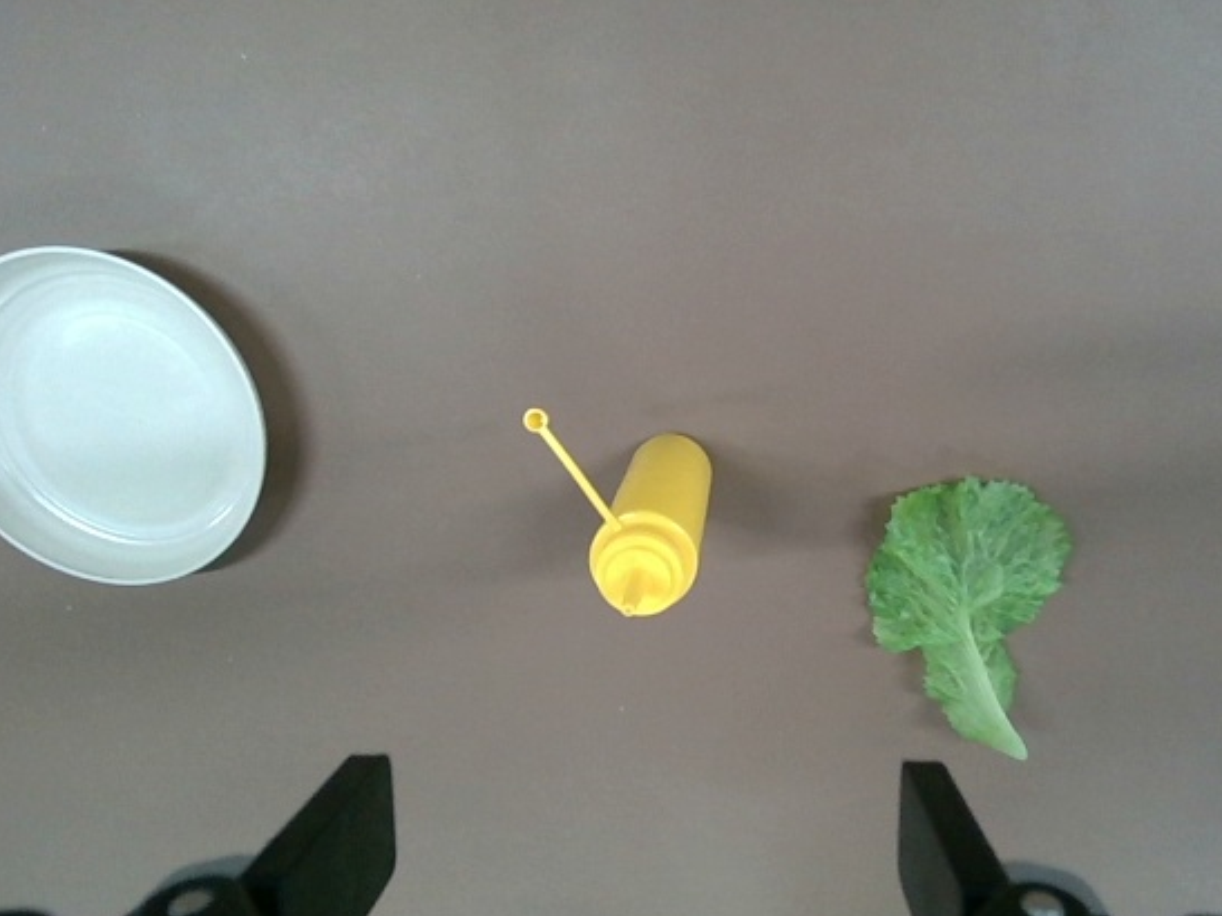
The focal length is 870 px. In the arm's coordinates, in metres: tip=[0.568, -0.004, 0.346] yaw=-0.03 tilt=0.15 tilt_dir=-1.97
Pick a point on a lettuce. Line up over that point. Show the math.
Lettuce: pixel (966, 588)
Going straight down, the gripper lands at: (718, 418)
Error right in the picture ≈ 0.142 m
Error up in the picture ≈ -0.096 m
Picture right, in the arm's axes = (cos(yaw), sin(yaw)) = (cos(-0.03), sin(-0.03)) = (1.000, -0.030)
Picture up, in the arm's axes = (-sin(yaw), cos(yaw)) = (0.030, 1.000)
Move = error right × picture right + error up × picture up = 0.142 × (1.000, -0.030) + (-0.096) × (0.030, 1.000) = (0.139, -0.100) m
Target = tip + move = (0.568, -0.004) + (0.139, -0.100) = (0.707, -0.104) m
Length of the move = √(0.139² + (-0.100)²) = 0.171 m
Lined up before moving (within 0.02 m)? 0.171 ≥ 0.02, so no
